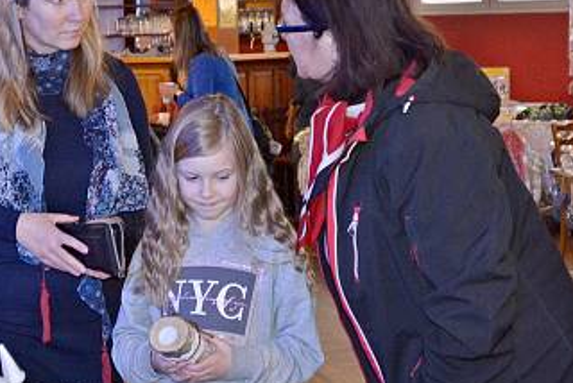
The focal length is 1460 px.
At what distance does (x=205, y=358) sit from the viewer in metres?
2.69

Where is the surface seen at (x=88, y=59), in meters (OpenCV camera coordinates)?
(-0.41, -0.27, 3.01)

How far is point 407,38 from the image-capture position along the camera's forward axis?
243cm

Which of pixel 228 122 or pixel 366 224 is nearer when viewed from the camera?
pixel 366 224

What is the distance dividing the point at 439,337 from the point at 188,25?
628 centimetres

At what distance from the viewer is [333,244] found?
2.43 m

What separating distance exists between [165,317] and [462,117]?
0.66 metres

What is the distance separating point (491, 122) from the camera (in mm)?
2594

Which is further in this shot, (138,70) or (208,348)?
(138,70)

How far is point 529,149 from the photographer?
30.8 ft

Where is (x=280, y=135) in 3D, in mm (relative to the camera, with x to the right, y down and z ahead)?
(-55, -470, 12219)

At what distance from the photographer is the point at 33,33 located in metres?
2.95

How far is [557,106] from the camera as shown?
10.4 meters

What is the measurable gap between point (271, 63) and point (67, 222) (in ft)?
30.6

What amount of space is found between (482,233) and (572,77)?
10.2 meters

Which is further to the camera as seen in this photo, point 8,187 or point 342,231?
point 8,187

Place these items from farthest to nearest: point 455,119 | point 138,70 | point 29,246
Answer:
point 138,70
point 29,246
point 455,119

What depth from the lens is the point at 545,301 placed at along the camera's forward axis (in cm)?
247

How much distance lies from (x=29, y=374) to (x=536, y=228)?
1.15 m

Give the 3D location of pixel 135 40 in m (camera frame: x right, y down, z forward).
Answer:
(-1.29, -1.29, 12.43)

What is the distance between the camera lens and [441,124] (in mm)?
2339

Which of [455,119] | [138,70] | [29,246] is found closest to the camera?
[455,119]

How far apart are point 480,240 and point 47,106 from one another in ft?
3.53
